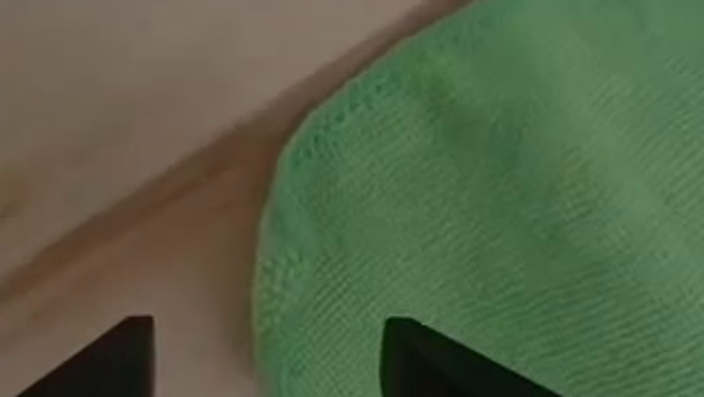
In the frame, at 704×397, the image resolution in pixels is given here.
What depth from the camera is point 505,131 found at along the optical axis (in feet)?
0.525

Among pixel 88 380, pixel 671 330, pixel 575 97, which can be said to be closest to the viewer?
pixel 88 380

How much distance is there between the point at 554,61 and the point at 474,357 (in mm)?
87

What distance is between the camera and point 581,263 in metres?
0.175

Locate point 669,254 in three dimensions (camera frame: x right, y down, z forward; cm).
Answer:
(7.3, 1.4, 18.6)

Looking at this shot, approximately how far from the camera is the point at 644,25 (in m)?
0.170

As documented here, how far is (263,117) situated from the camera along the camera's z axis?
0.136m

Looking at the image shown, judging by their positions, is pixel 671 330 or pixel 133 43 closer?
pixel 133 43

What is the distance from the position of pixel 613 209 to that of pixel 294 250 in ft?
0.250

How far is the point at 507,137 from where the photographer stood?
16.1cm

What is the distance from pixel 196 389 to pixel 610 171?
0.336ft

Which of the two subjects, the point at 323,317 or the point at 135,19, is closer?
the point at 135,19

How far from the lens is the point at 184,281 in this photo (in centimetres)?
13.5

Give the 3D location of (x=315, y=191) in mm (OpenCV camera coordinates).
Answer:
(-8, -1, 144)

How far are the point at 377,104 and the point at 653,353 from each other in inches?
3.84

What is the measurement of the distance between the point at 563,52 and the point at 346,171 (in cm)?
5.3

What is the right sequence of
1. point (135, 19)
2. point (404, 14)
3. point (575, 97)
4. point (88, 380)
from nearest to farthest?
point (88, 380) → point (135, 19) → point (404, 14) → point (575, 97)

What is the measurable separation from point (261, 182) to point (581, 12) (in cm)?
7.6

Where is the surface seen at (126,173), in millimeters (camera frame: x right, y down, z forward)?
(-41, -5, 127)

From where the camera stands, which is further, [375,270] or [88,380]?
[375,270]

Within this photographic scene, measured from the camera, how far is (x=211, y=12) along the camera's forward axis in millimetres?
129

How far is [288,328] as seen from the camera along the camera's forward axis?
147mm

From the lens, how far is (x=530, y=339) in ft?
0.569
